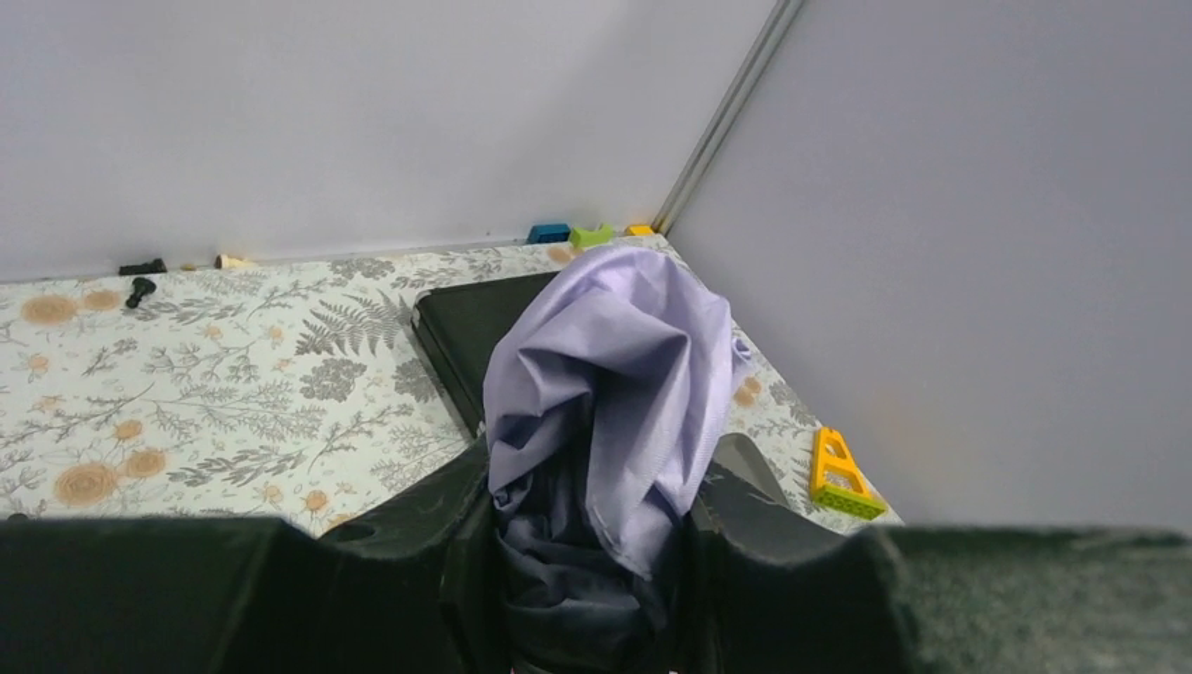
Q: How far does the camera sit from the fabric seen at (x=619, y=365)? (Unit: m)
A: 0.092 m
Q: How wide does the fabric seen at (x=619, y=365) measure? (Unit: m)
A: 0.035 m
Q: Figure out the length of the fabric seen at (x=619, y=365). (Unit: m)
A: 0.061 m
